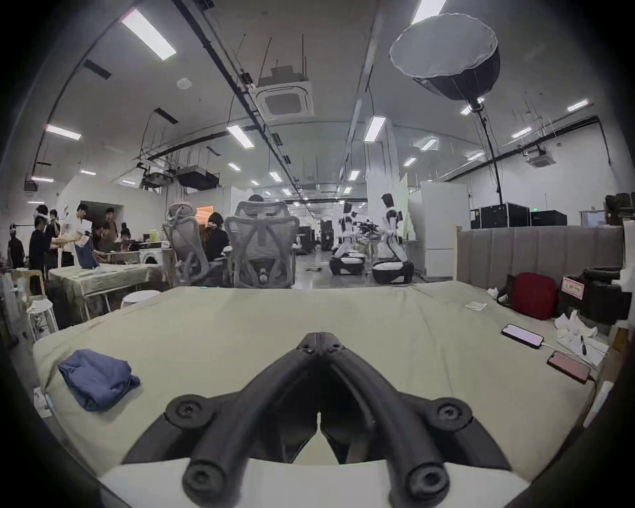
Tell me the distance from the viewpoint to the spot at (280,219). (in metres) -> 1.193 metres
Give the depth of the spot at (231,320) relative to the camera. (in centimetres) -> 63.6 centimetres
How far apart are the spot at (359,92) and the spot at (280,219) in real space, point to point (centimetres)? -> 414.7 centimetres
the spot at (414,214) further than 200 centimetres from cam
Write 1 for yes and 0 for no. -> 1
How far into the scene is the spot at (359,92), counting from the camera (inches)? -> 124.4 inches
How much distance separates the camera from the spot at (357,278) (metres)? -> 3.489 metres
